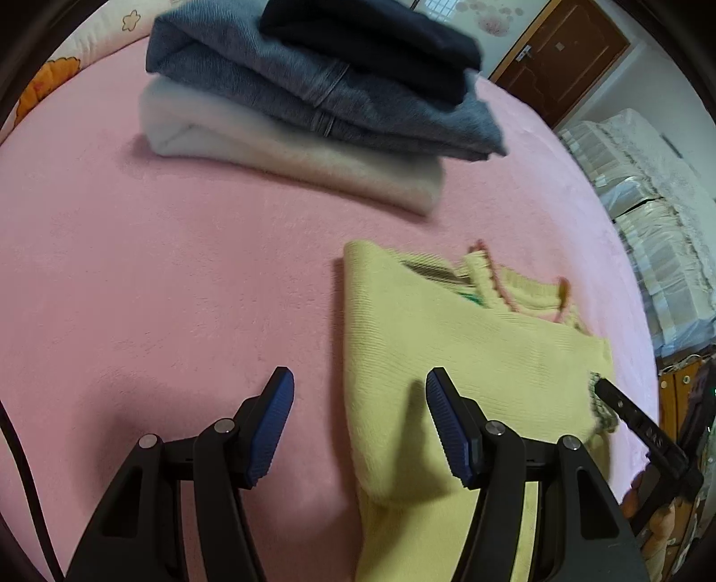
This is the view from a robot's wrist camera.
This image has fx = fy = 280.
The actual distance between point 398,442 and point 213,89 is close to 235 mm.
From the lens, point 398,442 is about 115 mm away.
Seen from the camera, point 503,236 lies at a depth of 243 mm.
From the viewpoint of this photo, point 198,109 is 131 mm away.
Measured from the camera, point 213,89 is 121 mm away.
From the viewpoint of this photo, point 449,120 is 137 mm away.
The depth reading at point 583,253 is 331 mm.
